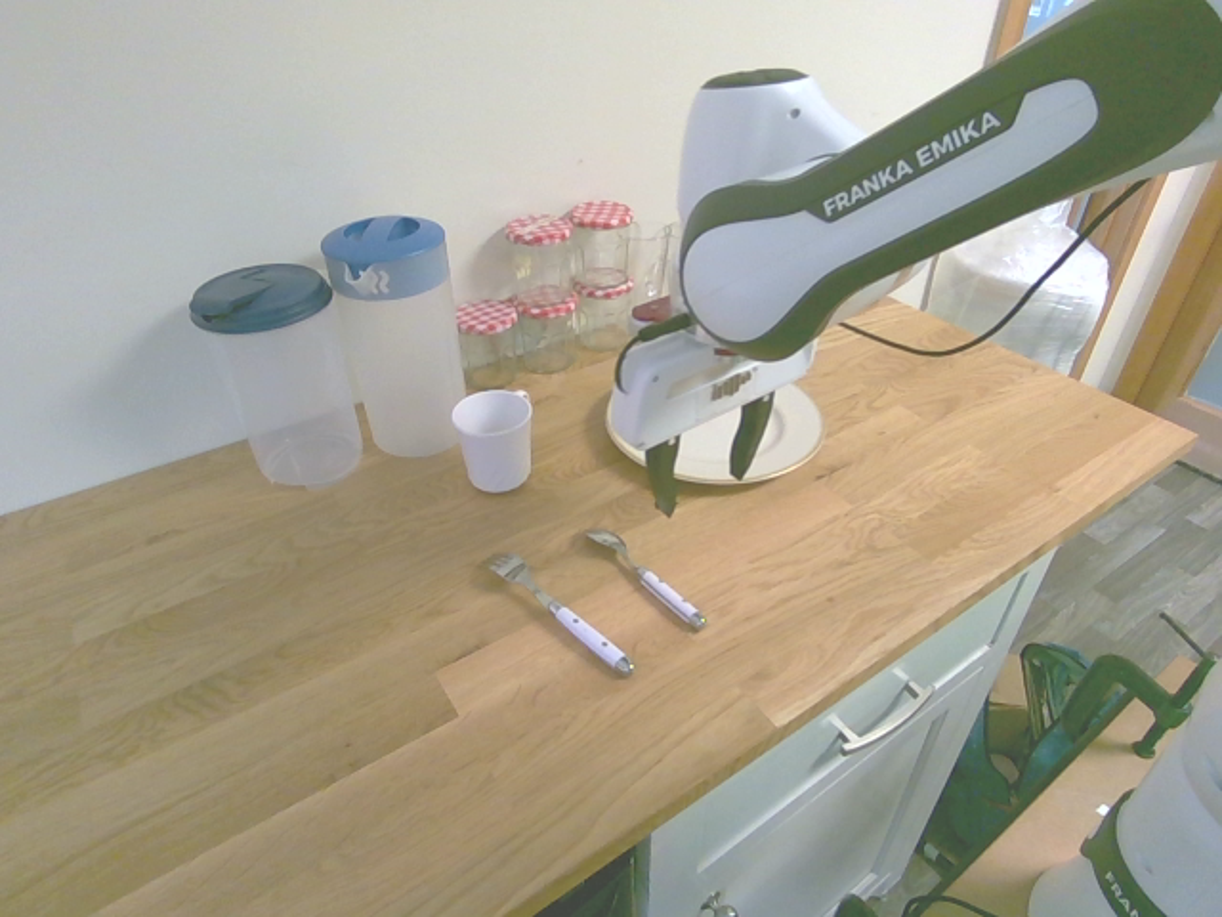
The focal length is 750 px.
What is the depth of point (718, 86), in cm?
47.6
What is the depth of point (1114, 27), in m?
0.278
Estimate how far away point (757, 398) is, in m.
0.656
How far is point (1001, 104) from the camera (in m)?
0.306
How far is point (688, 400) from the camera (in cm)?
58.9
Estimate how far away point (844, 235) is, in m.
0.365
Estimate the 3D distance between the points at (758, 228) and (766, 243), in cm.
0.9
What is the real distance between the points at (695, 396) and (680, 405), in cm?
1.6
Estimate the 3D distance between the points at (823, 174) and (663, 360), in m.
0.207
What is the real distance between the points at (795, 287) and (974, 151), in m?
0.101
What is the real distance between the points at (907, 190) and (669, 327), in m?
0.234
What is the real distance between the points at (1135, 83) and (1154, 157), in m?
0.034
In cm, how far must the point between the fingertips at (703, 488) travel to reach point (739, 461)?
4.4
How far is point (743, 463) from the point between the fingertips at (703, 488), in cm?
4.5
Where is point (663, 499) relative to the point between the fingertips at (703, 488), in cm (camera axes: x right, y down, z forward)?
-3.9, 0.9, -2.8
